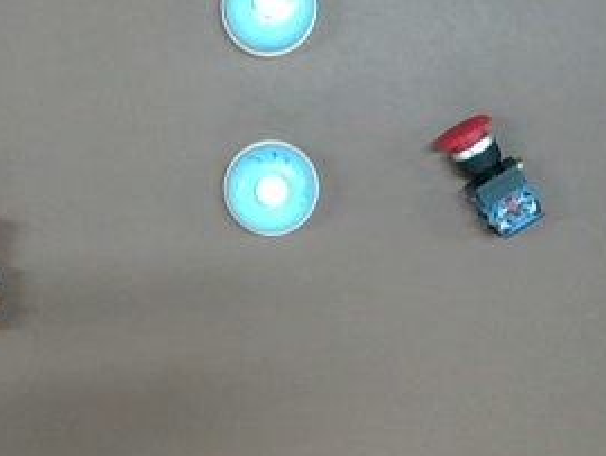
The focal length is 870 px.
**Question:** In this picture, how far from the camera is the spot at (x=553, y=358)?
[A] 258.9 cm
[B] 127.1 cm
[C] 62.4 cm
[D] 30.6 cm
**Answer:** [C]

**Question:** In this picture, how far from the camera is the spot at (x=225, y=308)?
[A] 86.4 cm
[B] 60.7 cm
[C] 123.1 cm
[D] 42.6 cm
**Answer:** [B]

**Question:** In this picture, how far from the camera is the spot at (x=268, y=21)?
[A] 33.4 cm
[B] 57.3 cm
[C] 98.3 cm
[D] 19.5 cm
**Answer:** [B]

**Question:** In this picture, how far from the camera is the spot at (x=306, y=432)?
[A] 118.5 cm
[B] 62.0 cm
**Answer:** [B]

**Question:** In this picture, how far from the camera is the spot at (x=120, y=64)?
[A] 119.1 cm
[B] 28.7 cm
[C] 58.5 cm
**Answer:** [C]

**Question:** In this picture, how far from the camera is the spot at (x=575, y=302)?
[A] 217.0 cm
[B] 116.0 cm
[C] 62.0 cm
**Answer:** [C]

